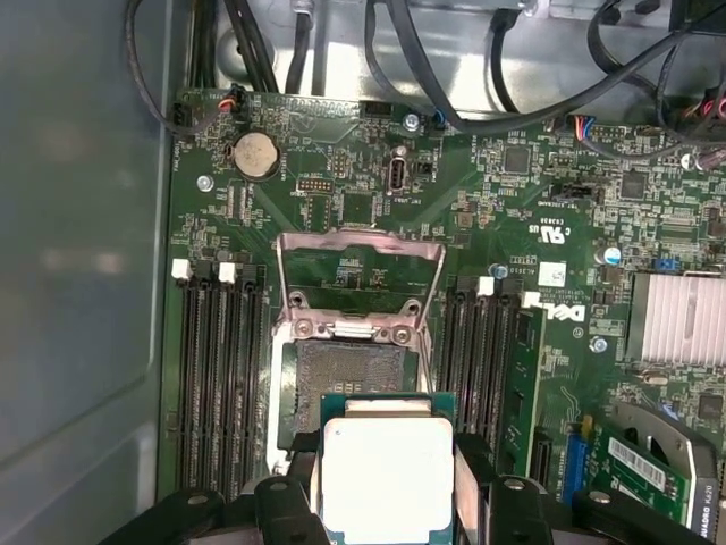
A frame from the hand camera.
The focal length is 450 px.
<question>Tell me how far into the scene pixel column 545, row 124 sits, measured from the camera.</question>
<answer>~21.5 cm</answer>
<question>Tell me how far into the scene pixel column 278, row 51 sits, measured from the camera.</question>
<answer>~22.6 cm</answer>
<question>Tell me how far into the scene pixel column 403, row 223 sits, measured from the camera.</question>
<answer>~21.6 cm</answer>
